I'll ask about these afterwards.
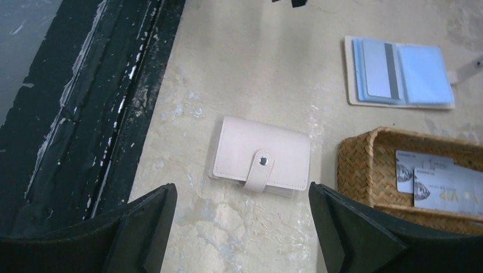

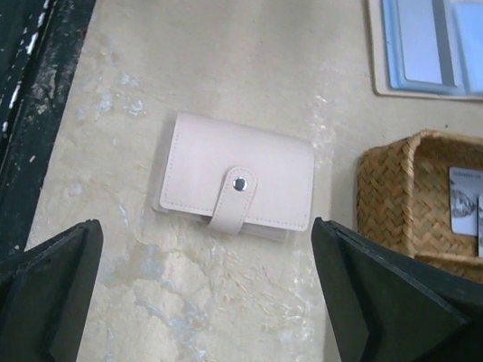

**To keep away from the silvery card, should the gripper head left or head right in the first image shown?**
left

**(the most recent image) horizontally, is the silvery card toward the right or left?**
right

